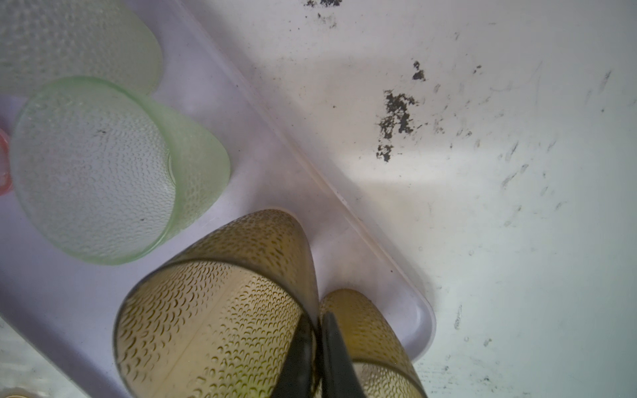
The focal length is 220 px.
What's the distance to the spot at pixel [137, 322] from the camera position?
[A] 255 mm
[B] 177 mm
[C] 85 mm
[D] 123 mm
Answer: [C] 85 mm
Can you tell how far the spot at pixel [337, 297] is from the camera?
[A] 165 mm
[B] 92 mm
Answer: [A] 165 mm
what is distance of the spot at pixel [117, 336] to the camera
[A] 80 mm
[B] 47 mm
Answer: [A] 80 mm
Depth estimate for the spot at pixel [448, 54], please.
[A] 74 mm
[B] 156 mm
Answer: [B] 156 mm
The spot at pixel [128, 304] and the spot at pixel [407, 246]: which of them is farther from the lens?
[A] the spot at pixel [128, 304]
[B] the spot at pixel [407, 246]
Answer: [B] the spot at pixel [407, 246]
Compute the depth of the spot at pixel [549, 95] in camera coordinates.
[A] 273 mm
[B] 91 mm
[C] 157 mm
Answer: [C] 157 mm
Measure the spot at pixel [137, 322] to the spot at pixel [407, 246], straight line.
[A] 167 mm
[B] 79 mm
Answer: [A] 167 mm
